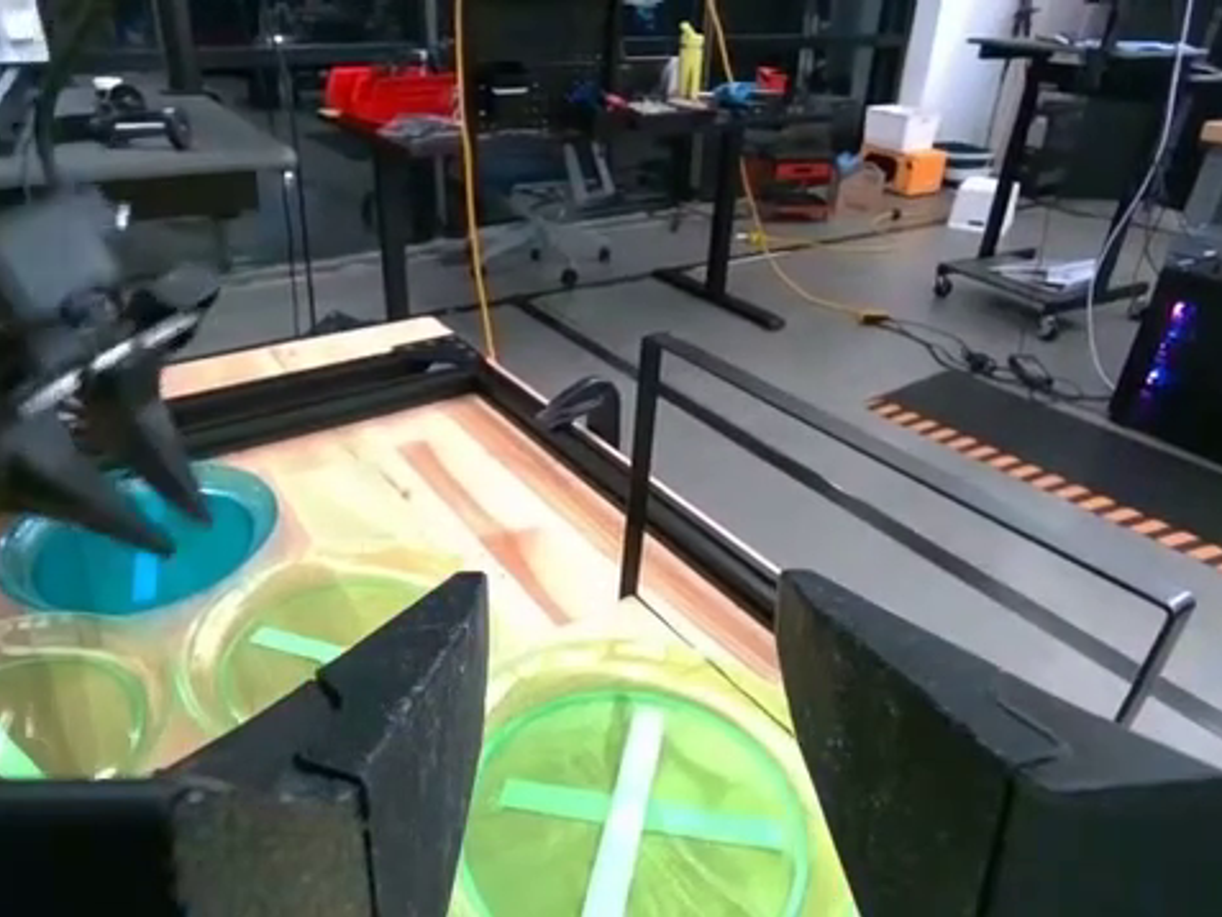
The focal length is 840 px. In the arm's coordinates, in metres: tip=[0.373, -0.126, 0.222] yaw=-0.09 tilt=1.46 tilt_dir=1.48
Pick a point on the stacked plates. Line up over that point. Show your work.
Stacked plates: at (623, 772)
Going straight down, the gripper lands: below the image
Gap right in the image ≈ 0.013 m
Gap up in the image ≈ 0.139 m
Image right, in the arm's axes = (cos(yaw), sin(yaw)) = (cos(-0.09), sin(-0.09)) = (0.996, -0.090)
Image up, in the arm's axes = (-sin(yaw), cos(yaw)) = (0.090, 0.996)
Move = gap right × image right + gap up × image up = 0.013 × (0.996, -0.090) + 0.139 × (0.090, 0.996) = (0.025, 0.137) m
New position = tip + move = (0.373, -0.126) + (0.025, 0.137) = (0.398, 0.011) m
Distance to move = √(0.025² + 0.137²) = 0.139 m
Lined up already (within 0.02 m)? 0.139 ≥ 0.02, so no
